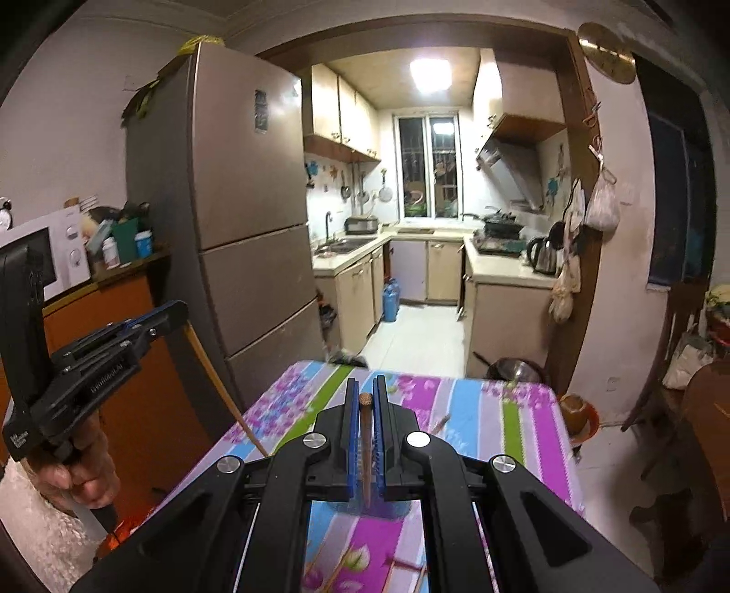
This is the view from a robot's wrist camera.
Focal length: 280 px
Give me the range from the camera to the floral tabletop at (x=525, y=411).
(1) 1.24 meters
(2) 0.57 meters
(2)
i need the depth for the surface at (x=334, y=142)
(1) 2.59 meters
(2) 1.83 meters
(2)
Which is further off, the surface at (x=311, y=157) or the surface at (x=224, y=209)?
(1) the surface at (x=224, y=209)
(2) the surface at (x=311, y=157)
(2)
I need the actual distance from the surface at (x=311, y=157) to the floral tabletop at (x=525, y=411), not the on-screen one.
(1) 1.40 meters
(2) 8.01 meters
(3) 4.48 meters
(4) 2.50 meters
(4)
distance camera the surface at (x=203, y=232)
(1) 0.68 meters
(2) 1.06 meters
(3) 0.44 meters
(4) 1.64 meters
(1)
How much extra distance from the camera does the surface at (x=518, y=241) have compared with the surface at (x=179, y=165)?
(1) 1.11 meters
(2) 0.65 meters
(1)
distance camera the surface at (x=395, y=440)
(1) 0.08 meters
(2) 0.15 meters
(1)
